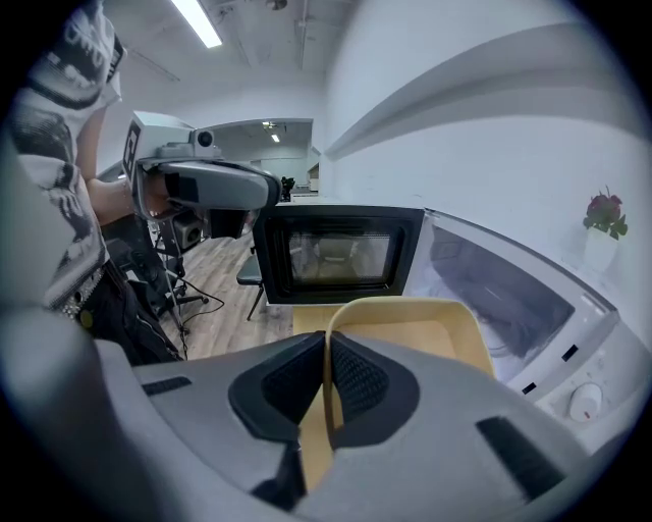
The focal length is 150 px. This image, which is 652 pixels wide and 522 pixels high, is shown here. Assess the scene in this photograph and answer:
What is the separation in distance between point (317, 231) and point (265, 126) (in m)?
5.445

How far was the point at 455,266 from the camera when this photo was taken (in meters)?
0.402

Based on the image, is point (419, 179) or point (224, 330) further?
point (224, 330)

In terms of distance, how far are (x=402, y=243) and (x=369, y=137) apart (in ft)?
4.298

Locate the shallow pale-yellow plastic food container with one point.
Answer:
(408, 326)

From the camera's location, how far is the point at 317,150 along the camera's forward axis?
96.31 inches

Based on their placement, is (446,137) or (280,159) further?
(280,159)

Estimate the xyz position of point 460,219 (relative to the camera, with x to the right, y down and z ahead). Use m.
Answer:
(0.232, -0.065, 0.212)

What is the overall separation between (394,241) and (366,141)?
1350 millimetres

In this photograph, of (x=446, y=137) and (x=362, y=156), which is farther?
(x=362, y=156)

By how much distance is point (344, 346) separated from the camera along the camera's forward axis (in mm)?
88

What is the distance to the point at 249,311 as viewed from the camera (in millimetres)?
1255

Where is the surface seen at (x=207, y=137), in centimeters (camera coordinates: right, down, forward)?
(-13.0, -13.2, 11.6)

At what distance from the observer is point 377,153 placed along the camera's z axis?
3.395 feet

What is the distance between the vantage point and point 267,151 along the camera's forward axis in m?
4.041

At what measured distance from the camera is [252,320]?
1166 mm

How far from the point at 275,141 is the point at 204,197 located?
212.19 inches

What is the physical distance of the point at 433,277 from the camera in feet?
1.235
